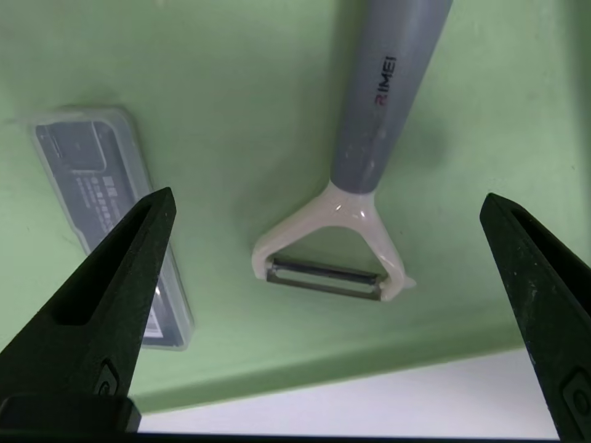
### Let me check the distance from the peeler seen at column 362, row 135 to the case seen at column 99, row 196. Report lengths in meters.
Approx. 0.104 m

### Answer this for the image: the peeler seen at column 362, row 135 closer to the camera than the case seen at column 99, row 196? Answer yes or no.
Yes

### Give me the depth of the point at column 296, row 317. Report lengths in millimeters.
Approx. 200 mm

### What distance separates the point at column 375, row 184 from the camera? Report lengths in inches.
Approx. 5.5 in

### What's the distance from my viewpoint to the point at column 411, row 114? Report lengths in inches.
Approx. 5.3 in

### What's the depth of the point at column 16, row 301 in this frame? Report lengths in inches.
Approx. 8.8 in

